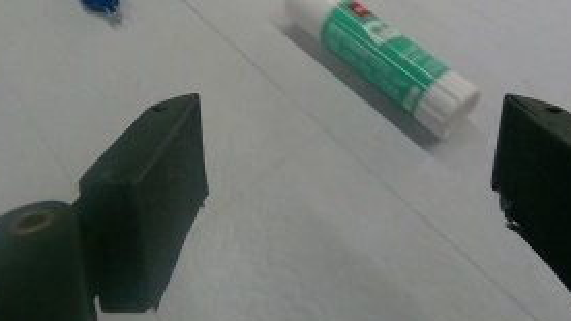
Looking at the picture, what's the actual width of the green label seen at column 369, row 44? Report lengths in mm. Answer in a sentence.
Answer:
The true width of the green label seen at column 369, row 44 is 23 mm.
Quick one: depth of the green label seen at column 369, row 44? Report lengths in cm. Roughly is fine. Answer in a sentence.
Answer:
From where the picture was taken, the green label seen at column 369, row 44 is about 19 cm away.
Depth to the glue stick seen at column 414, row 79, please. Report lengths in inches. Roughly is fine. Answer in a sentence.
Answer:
The depth of the glue stick seen at column 414, row 79 is 7 in.
